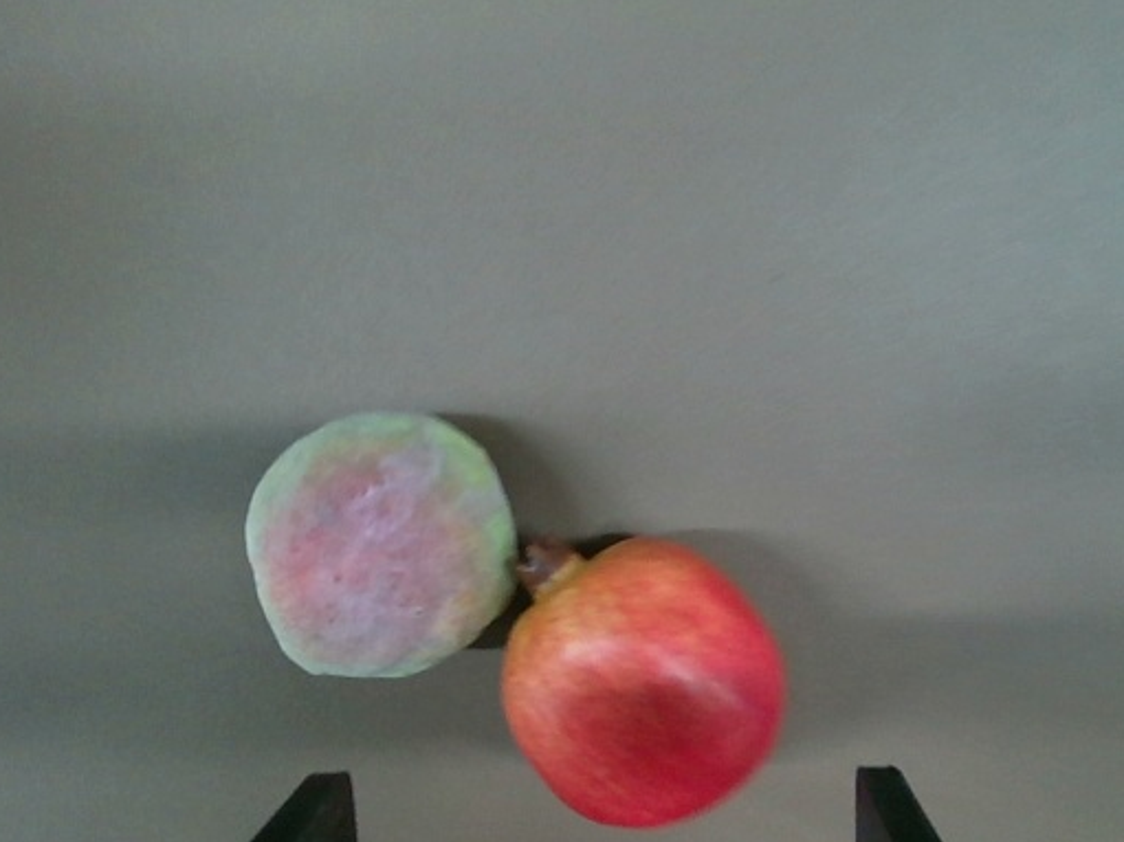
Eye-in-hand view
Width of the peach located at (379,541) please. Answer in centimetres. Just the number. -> 7.1
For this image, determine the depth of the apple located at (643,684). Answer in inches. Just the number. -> 8.6
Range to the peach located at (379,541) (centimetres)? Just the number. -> 21.8
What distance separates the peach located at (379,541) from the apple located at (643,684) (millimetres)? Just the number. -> 77
